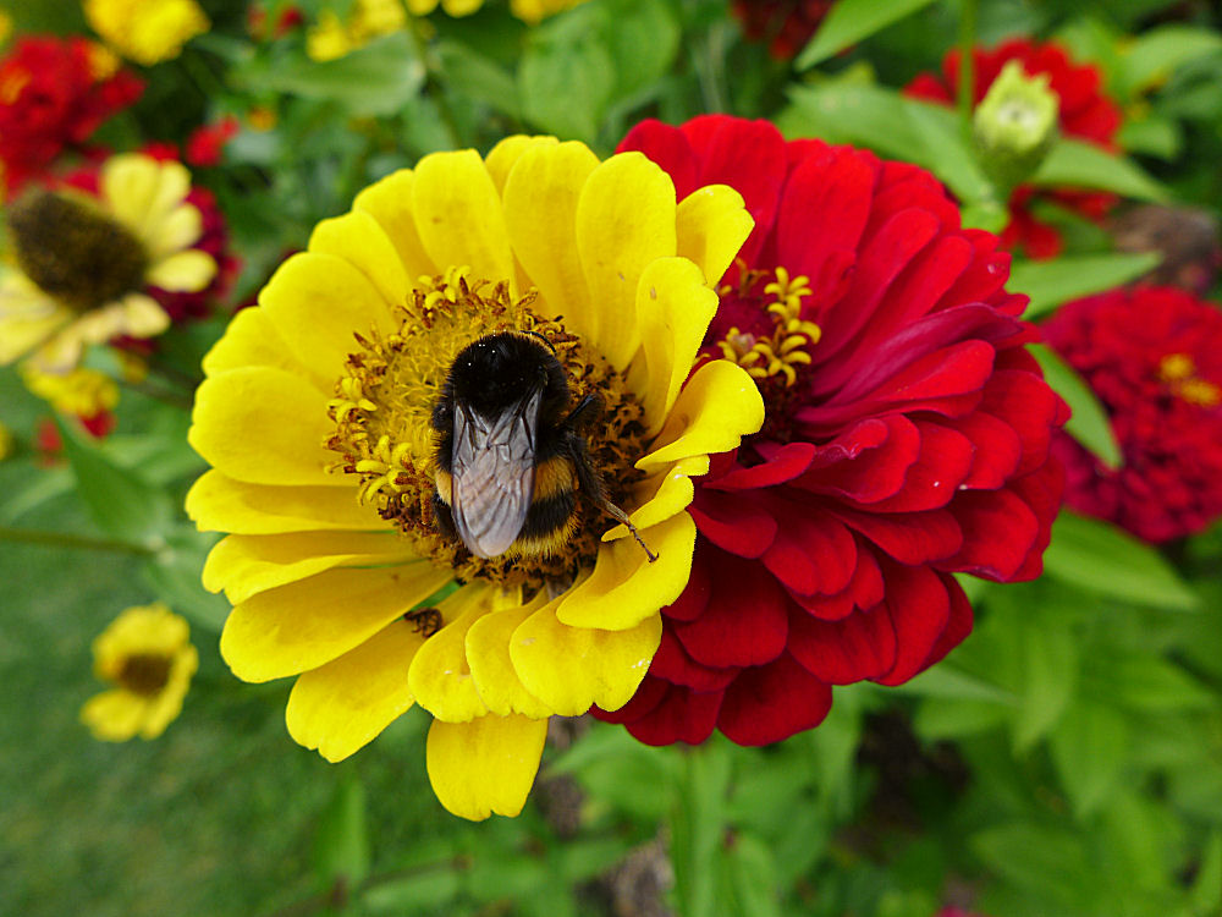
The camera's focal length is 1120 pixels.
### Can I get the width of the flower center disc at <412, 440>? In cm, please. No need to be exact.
Around 3 cm across.

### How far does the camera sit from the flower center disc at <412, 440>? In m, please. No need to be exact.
It's 0.11 m away.

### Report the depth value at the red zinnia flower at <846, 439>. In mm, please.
95 mm or so.

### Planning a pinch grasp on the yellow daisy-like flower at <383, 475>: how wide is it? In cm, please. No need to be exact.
The yellow daisy-like flower at <383, 475>: about 6 cm.

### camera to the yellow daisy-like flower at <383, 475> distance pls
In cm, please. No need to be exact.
Estimated at 11 cm.

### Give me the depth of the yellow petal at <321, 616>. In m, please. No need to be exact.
It's about 0.10 m away.

